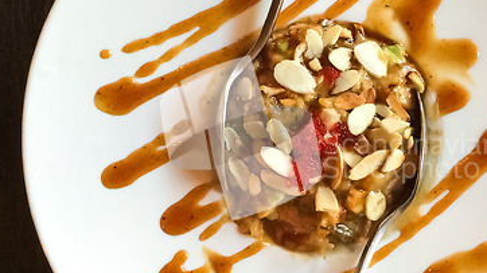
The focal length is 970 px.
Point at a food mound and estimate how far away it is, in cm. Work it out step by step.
Location: (331, 136)
Edges: (307, 252), (350, 23)
Size in pixels = sqrt((350 - 307)**2 + (252 - 23)**2) = 233 px
True size ~ 10.8 cm
Depth = focal length * true size / size in pixels = 970 * 10.8 / 233 = 45.0 cm
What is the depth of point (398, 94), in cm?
45.2
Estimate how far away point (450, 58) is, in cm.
44.9
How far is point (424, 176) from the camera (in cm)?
45.5
